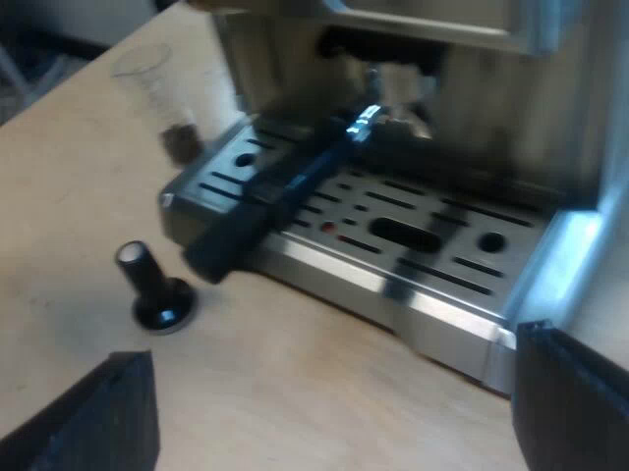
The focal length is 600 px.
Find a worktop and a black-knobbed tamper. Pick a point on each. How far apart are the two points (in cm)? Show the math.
Worktop: at (295, 392), depth: about 41.1 cm
Black-knobbed tamper: at (155, 289), depth: about 45.1 cm
Difference across the image: about 12.6 cm
Depth difference = 45.1 - 41.1 = 4.0 cm
Distance = sqrt(difference across the image^2 + depth difference^2) = sqrt(12.6^2 + 4.0^2) = 13.2 cm
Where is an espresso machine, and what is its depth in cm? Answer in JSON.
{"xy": [580, 137], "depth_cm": 38.0}
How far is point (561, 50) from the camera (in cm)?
34.7
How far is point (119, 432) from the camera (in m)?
0.091
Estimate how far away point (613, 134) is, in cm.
36.9
